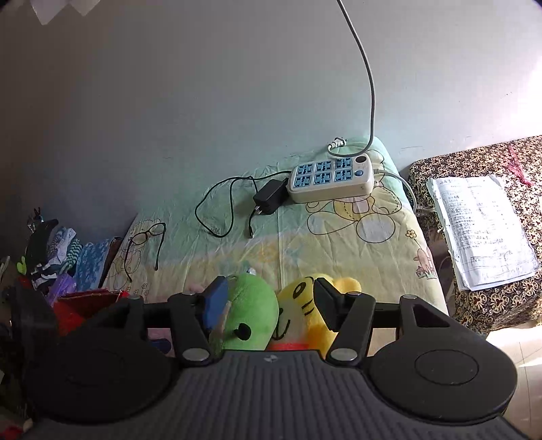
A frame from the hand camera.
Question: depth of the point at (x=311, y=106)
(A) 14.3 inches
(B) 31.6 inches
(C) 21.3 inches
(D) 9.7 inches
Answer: (C) 21.3 inches

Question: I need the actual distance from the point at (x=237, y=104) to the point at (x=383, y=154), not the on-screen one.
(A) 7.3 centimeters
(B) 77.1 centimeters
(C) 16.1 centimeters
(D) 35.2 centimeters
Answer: (D) 35.2 centimeters

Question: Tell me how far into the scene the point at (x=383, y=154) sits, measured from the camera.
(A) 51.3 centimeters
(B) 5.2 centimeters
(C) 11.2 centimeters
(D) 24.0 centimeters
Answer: (A) 51.3 centimeters

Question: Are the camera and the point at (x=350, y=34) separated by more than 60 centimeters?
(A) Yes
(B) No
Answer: (B) No

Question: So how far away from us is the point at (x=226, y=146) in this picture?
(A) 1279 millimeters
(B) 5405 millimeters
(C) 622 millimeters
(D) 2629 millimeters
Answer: (C) 622 millimeters

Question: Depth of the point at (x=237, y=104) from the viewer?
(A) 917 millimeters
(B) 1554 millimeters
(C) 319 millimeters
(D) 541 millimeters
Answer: (D) 541 millimeters

